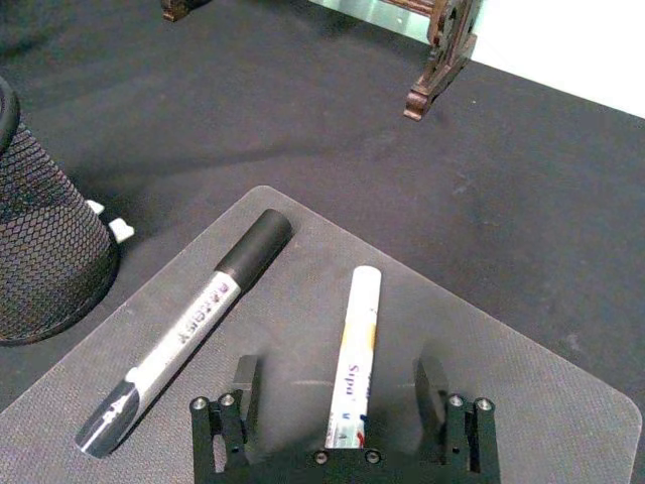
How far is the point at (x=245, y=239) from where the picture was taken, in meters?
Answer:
Close to 0.208 m.
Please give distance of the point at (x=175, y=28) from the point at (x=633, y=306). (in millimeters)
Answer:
It comes to 405 mm.
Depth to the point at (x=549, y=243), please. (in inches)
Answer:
The camera is 8.9 in from the point at (x=549, y=243).
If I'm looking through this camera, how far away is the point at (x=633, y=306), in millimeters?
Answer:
About 205 mm from the camera.
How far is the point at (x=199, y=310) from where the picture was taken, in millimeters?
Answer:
Maybe 185 mm.
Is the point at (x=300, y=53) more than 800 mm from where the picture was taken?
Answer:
no
